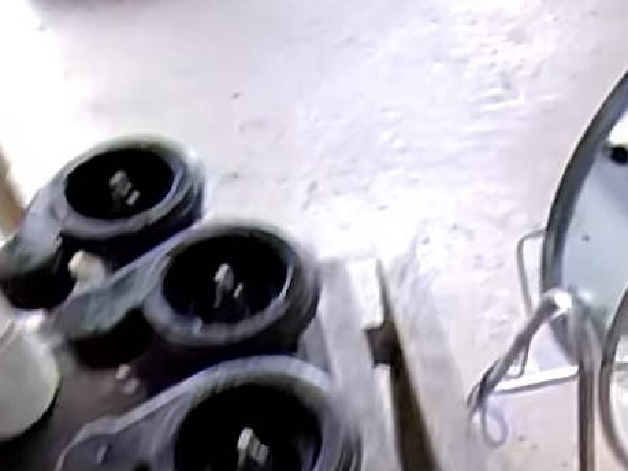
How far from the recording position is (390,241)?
2060 millimetres

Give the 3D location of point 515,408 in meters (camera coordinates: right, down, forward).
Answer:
(0.329, 0.283, 1.473)

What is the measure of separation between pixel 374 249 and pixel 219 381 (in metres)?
1.55

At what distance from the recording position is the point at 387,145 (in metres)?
2.09

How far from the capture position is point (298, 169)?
2069 millimetres

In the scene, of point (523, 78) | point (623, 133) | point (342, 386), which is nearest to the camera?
point (342, 386)

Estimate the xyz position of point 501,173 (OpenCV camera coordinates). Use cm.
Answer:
(42.6, -14.1, 204.8)

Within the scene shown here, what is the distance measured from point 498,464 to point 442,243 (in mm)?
513

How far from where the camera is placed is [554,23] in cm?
245.4

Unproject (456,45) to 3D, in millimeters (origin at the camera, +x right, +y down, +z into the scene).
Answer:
(374, -498, 2376)

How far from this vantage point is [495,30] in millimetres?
2411

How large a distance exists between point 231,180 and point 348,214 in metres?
0.27

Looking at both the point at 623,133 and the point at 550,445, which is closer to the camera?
the point at 623,133

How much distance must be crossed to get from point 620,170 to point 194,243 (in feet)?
1.49

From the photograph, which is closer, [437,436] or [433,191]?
[437,436]

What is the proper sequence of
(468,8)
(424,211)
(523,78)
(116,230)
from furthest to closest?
(468,8), (523,78), (424,211), (116,230)

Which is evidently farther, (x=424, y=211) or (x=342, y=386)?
(x=424, y=211)

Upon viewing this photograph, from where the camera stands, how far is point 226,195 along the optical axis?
205.2 cm

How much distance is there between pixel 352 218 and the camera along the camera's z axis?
2.04m

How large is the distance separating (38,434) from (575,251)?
1.817 ft

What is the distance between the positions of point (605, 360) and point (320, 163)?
1.24 meters

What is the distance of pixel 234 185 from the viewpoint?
205.5 centimetres

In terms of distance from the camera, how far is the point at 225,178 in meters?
2.05
